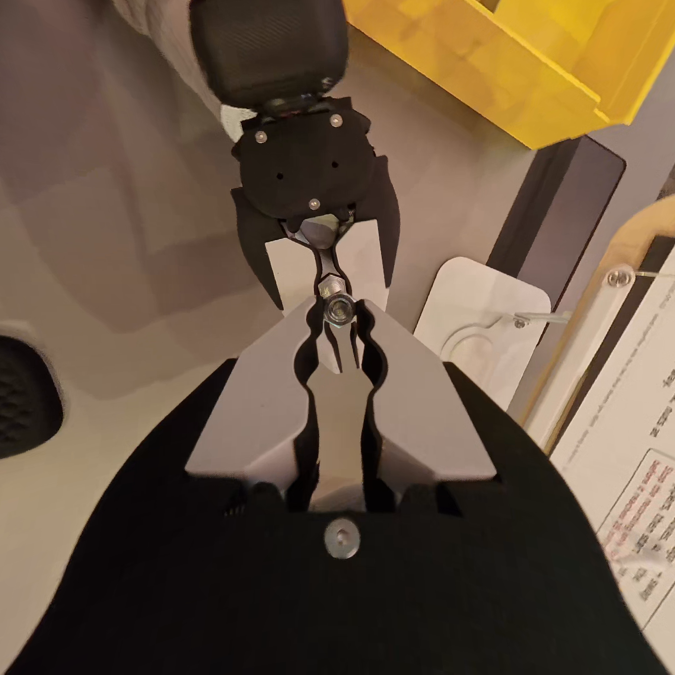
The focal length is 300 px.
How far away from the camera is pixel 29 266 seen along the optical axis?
0.969 ft

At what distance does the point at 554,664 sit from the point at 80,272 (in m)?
0.404

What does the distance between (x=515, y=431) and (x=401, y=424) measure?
0.027 metres

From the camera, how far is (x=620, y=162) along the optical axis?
1.181 ft

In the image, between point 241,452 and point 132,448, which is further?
point 132,448

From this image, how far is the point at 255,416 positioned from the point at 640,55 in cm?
43.5

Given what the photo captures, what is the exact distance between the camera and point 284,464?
69mm

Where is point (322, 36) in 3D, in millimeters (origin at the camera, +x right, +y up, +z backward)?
(-4, 83, -81)

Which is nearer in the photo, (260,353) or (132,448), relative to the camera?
(260,353)

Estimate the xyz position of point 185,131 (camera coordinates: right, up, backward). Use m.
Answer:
(-0.148, 0.201, -0.290)

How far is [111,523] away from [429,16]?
36.9cm

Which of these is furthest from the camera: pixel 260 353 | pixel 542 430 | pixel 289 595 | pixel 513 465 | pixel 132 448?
pixel 132 448

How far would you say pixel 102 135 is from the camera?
0.923ft

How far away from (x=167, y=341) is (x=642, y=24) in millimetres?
555

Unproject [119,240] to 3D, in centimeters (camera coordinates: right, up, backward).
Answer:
(-21.9, 9.8, -30.2)

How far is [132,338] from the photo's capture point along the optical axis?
1.062 ft

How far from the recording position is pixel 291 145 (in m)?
0.156

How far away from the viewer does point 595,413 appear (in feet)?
0.667

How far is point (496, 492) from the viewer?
0.199ft

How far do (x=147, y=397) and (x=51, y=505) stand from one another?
16.7 centimetres

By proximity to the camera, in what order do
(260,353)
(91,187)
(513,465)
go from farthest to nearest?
(91,187) > (260,353) > (513,465)

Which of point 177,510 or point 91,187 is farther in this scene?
point 91,187

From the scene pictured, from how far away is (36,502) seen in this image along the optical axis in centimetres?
34.5
